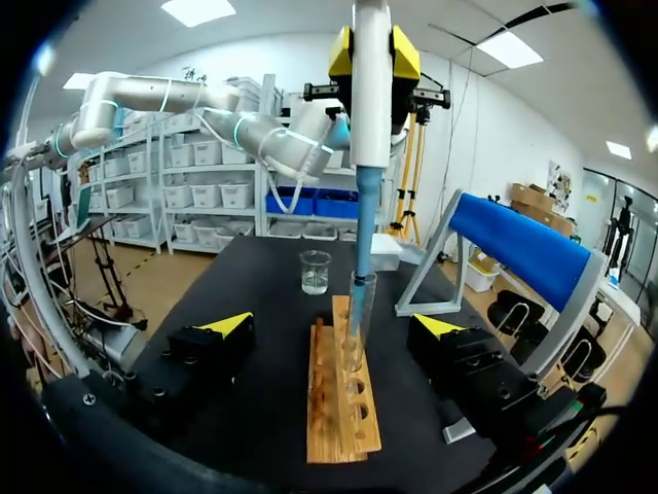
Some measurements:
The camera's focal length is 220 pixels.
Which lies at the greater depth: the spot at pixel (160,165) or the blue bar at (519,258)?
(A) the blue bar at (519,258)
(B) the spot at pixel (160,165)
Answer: B
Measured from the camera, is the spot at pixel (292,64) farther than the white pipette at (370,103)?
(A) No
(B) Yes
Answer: B
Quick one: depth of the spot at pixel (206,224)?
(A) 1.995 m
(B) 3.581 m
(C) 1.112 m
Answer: A
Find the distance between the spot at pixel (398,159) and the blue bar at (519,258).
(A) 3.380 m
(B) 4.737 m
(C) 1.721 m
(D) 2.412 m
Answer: C
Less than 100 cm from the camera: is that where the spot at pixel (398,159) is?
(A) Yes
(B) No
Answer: B
